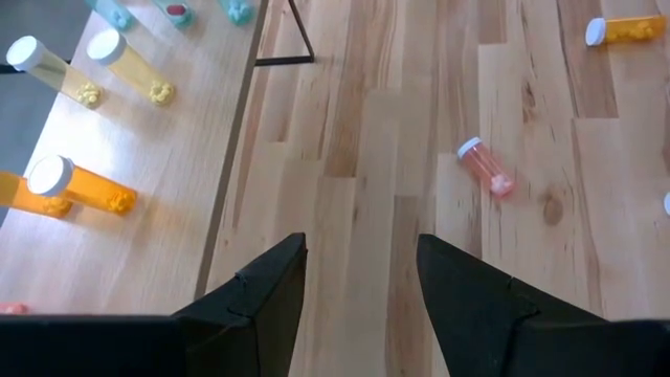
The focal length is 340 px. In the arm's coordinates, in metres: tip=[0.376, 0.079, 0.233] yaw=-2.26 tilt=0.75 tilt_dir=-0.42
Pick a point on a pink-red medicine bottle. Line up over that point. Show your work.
Pink-red medicine bottle: at (475, 157)
Where the gripper would land: (408, 299)
Offset right in the picture ≈ 0.080 m
Offset up in the picture ≈ 0.140 m
Picture right, in the arm's axes = (cos(yaw), sin(yaw)) = (cos(-2.26), sin(-2.26)) = (-0.636, -0.772)
Picture up, in the arm's axes = (-sin(yaw), cos(yaw)) = (0.772, -0.636)
Move = offset right · picture right + offset up · picture up = 0.080 · (-0.636, -0.772) + 0.140 · (0.772, -0.636) = (0.057, -0.151) m
Target = tip + move = (0.376, 0.079) + (0.057, -0.151) = (0.433, -0.072) m
Length of the move = √(0.057² + (-0.151)²) = 0.161 m
Lined up already (within 0.02 m)? 0.161 ≥ 0.02, so no
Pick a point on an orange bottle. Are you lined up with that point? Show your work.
Orange bottle: at (61, 179)
Where the gripper would land: (408, 299)
Offset right in the picture ≈ -0.190 m
Offset up in the picture ≈ 0.058 m
Picture right, in the arm's axes = (cos(yaw), sin(yaw)) = (cos(-2.26), sin(-2.26)) = (-0.636, -0.772)
Picture up, in the arm's axes = (-sin(yaw), cos(yaw)) = (0.772, -0.636)
Move = offset right · picture right + offset up · picture up = -0.190 · (-0.636, -0.772) + 0.058 · (0.772, -0.636) = (0.166, 0.110) m
Target = tip + move = (0.376, 0.079) + (0.166, 0.110) = (0.542, 0.189) m
Length of the move = √(0.166² + 0.110²) = 0.199 m
Lined up (within 0.02 m)? 0.199 ≥ 0.02, so no
